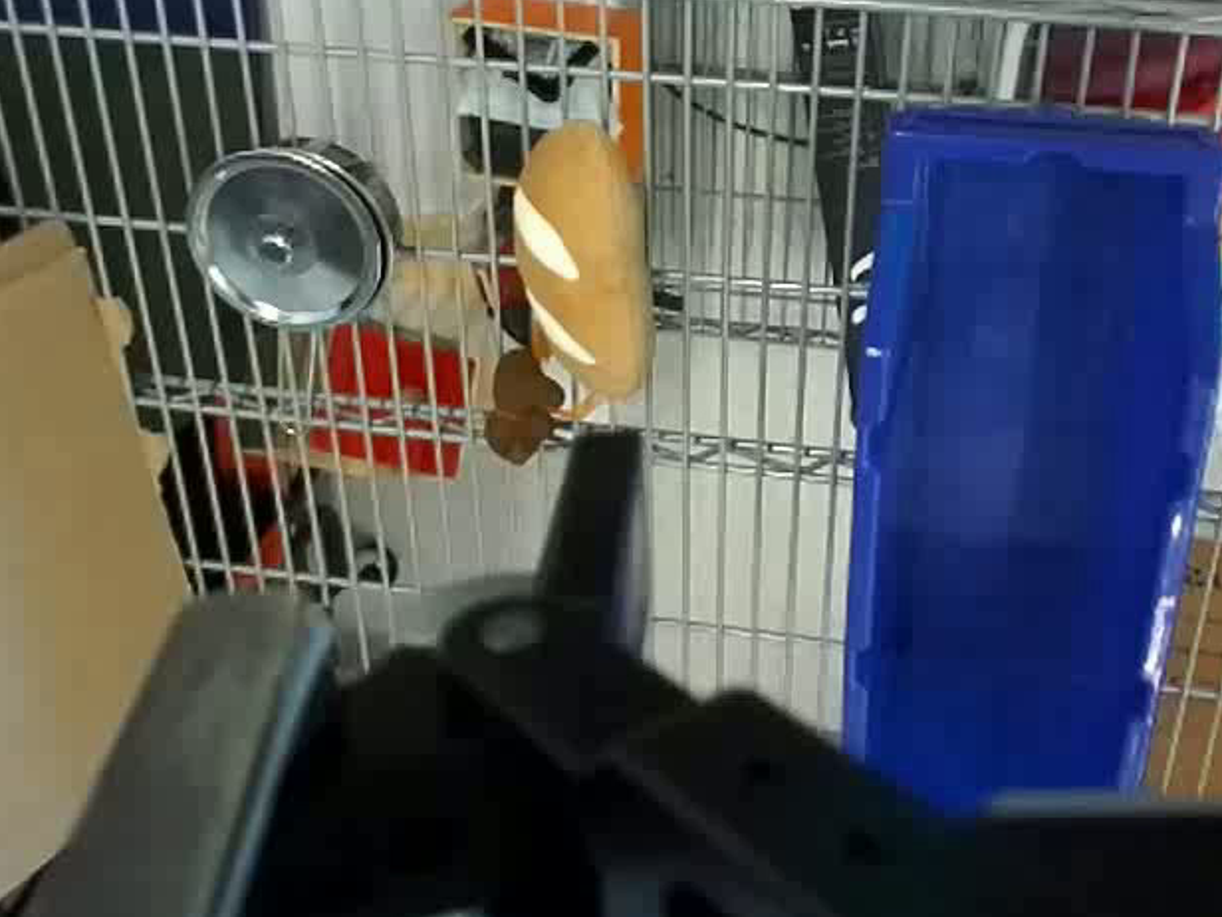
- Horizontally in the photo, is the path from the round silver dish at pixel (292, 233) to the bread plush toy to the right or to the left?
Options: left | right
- right
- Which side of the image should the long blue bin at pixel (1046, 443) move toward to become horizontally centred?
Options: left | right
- left
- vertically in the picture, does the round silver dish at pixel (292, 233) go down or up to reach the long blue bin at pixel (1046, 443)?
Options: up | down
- down
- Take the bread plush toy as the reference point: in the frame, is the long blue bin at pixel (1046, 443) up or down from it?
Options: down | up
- down
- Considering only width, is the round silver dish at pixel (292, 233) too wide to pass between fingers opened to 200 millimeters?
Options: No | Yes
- No
